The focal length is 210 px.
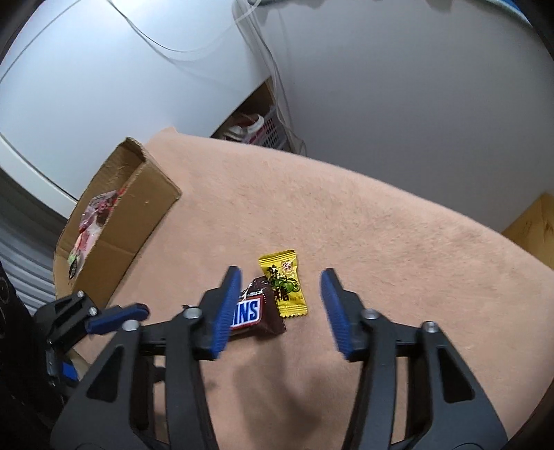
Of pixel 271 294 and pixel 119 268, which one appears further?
pixel 119 268

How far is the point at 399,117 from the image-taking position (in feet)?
1.54

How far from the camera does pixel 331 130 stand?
684mm

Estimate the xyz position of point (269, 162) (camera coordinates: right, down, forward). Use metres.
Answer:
(-0.009, -0.056, 0.209)

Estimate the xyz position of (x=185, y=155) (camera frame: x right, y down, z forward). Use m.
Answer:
(-0.132, -0.090, 0.270)

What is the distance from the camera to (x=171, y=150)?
0.29 metres

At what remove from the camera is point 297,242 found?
0.16m

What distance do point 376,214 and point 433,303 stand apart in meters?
0.08

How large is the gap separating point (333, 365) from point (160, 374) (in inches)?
4.36

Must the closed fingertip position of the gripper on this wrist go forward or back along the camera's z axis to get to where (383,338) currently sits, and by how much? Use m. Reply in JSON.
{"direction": "back", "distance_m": 0.069}

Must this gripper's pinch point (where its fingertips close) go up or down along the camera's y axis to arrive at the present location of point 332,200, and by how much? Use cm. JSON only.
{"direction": "up", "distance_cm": 5.2}

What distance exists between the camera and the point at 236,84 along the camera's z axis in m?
0.50

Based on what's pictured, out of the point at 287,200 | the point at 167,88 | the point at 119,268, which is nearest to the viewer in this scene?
the point at 287,200

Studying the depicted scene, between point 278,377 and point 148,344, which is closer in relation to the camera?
point 148,344

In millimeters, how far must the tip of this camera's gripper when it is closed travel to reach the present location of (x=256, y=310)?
30

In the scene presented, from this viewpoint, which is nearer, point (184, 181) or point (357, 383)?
point (357, 383)

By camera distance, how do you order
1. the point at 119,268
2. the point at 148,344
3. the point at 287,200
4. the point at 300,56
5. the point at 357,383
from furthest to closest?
the point at 300,56 → the point at 119,268 → the point at 287,200 → the point at 357,383 → the point at 148,344

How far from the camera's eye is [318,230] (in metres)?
0.16

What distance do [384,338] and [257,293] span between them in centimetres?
9.6

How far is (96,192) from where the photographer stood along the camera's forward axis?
265mm

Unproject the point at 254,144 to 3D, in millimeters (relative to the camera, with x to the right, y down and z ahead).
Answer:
(-84, -258, 701)

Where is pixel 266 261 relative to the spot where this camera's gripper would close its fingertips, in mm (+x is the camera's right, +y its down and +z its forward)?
(-10, -6, 25)

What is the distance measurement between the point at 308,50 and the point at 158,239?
1.854ft

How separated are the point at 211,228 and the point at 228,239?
0.03 m

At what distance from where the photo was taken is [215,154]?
245mm

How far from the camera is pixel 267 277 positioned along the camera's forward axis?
148 mm
